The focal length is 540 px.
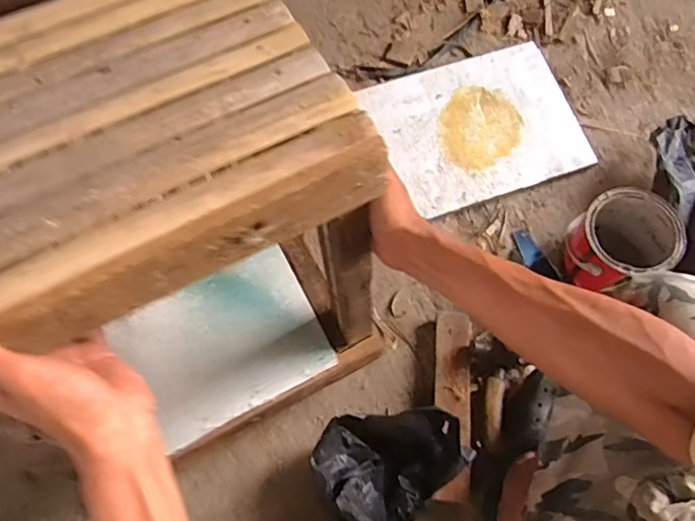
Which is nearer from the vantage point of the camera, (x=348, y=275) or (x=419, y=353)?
(x=348, y=275)

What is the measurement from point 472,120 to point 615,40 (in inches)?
15.94

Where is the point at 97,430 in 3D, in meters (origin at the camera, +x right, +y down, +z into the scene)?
(-0.157, 0.108, 0.356)

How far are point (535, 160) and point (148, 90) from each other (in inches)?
31.22

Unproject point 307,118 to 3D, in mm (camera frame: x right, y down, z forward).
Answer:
(-29, -104, 403)

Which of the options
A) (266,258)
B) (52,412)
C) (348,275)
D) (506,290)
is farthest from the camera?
(266,258)

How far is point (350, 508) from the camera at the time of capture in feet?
2.398

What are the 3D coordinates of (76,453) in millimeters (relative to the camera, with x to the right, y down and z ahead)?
(-170, 122, 358)

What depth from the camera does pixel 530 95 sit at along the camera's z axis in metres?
1.063

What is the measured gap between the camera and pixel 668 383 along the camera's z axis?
1.158 ft

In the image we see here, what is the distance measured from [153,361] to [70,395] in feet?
1.433

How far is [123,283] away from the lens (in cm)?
37.6

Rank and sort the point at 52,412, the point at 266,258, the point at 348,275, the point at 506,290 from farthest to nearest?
the point at 266,258 > the point at 348,275 > the point at 506,290 > the point at 52,412

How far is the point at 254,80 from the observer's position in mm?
426

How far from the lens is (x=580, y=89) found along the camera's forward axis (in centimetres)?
112.2

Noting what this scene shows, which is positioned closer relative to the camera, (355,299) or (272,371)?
(355,299)

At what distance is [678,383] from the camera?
34.8 cm

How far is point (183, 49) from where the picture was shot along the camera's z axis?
444mm

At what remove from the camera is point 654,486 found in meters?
0.403

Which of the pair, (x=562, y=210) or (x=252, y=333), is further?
(x=562, y=210)

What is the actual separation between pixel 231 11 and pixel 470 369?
63.6cm

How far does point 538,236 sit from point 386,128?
0.354 m

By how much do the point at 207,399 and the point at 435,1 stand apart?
94.1cm
